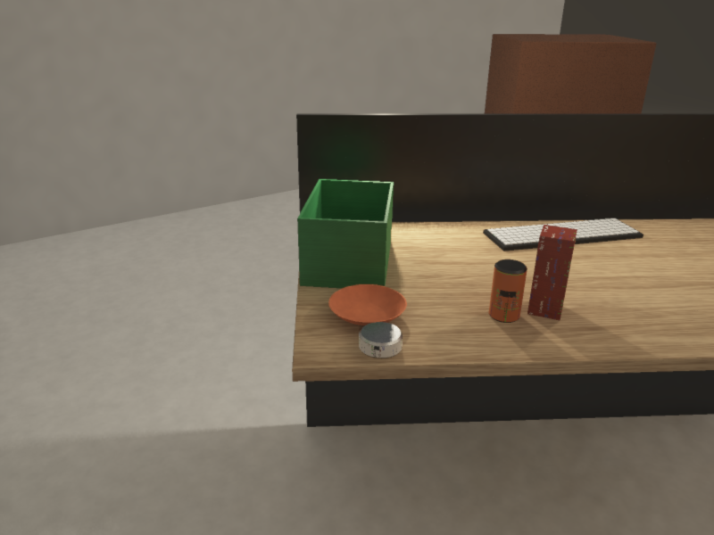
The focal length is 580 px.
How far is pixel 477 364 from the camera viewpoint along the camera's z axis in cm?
109.9

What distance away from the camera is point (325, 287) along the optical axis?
4.497ft

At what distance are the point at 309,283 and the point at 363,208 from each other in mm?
322

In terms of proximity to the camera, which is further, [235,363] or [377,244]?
[235,363]

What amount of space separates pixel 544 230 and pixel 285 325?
6.060 feet

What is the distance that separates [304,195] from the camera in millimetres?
1812

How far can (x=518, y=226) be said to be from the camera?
1.696 m

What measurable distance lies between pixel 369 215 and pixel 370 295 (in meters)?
0.352

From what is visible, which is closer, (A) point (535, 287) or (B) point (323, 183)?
(A) point (535, 287)

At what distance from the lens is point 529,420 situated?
2.256 m

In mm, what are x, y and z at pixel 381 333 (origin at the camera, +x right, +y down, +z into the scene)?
(47, 128, 1124)

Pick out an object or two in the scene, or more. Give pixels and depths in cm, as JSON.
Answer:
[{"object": "bowl", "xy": [367, 304], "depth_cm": 129.1}, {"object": "keyboard", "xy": [585, 234], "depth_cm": 164.5}, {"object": "box", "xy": [552, 271], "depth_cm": 120.8}, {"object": "can", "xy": [380, 340], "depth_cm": 110.4}]

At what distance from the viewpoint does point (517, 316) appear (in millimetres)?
1231

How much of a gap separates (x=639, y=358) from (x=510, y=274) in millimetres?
289

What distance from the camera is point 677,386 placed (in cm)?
223.0

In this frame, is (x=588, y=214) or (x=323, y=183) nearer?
(x=323, y=183)

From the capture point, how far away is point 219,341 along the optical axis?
8.980 feet

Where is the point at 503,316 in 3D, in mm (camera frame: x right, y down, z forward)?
(308, 104, 1225)
